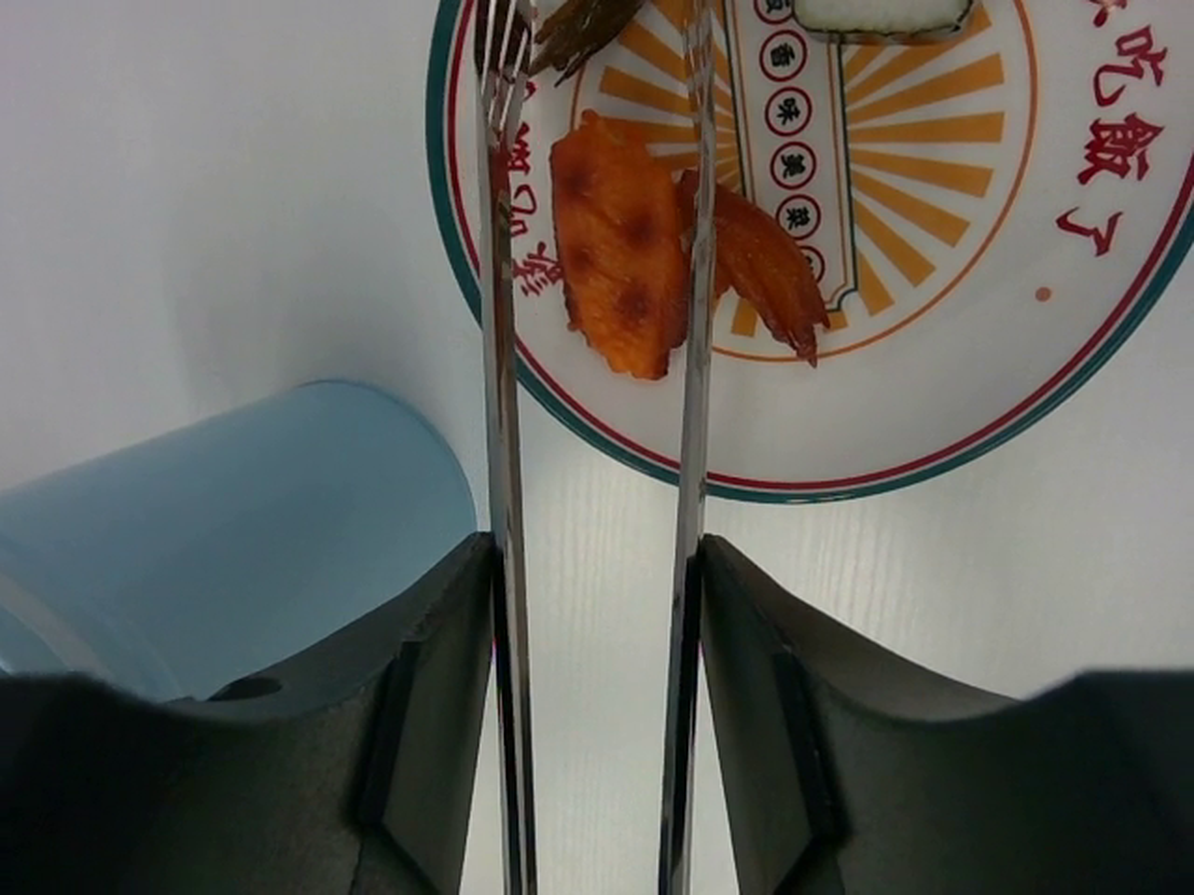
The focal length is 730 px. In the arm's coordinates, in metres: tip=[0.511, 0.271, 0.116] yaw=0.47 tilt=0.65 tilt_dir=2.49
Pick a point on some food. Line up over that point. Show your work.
Food: pixel (620, 228)
Spot straight below the gripper: (686, 439)
Offset right in the picture ≈ -0.019 m
Offset up in the picture ≈ 0.064 m
Picture right, in the arm's axes = (cos(yaw), sin(yaw)) = (cos(0.47), sin(0.47)) = (0.892, 0.453)
Picture up, in the arm's axes = (-sin(yaw), cos(yaw)) = (-0.453, 0.892)
Move = offset right × picture right + offset up × picture up = -0.019 × (0.892, 0.453) + 0.064 × (-0.453, 0.892) = (-0.046, 0.048) m
Target = tip + move = (0.511, 0.271) + (-0.046, 0.048) = (0.465, 0.319) m
Distance to move = √((-0.046)² + 0.048²) = 0.066 m
Lined up already (within 0.02 m)? 0.066 ≥ 0.02, so no
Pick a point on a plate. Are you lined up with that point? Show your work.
Plate: pixel (984, 187)
Spot straight below the gripper: (686, 439)
Offset right in the picture ≈ 0.076 m
Offset up in the picture ≈ 0.073 m
Picture right, in the arm's axes = (cos(yaw), sin(yaw)) = (cos(0.47), sin(0.47)) = (0.892, 0.453)
Picture up, in the arm's axes = (-sin(yaw), cos(yaw)) = (-0.453, 0.892)
Move = offset right × picture right + offset up × picture up = 0.076 × (0.892, 0.453) + 0.073 × (-0.453, 0.892) = (0.035, 0.100) m
Target = tip + move = (0.511, 0.271) + (0.035, 0.100) = (0.546, 0.371) m
Distance to move = √(0.035² + 0.100²) = 0.106 m
Lined up (within 0.02 m)? 0.106 ≥ 0.02, so no
